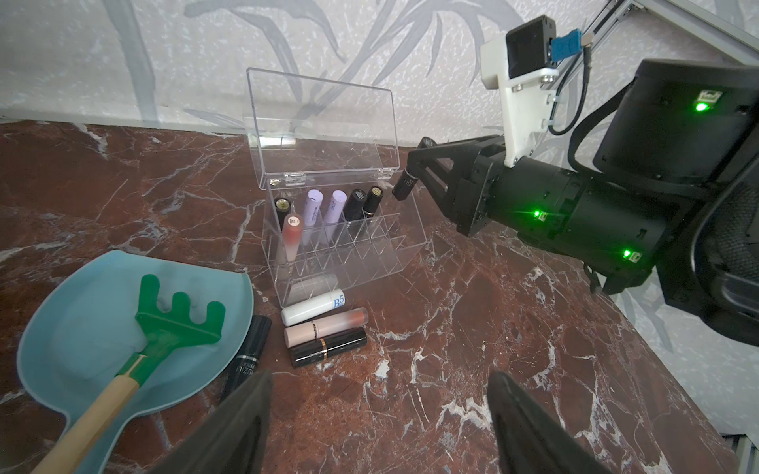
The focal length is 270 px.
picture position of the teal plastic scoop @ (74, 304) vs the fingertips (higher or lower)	higher
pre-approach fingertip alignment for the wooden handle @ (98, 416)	18cm to the left, then 9cm down
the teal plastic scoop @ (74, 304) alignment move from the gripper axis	26cm to the left, then 6cm down
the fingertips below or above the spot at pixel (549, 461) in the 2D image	above
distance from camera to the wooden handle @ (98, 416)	17cm
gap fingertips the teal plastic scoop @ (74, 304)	29cm
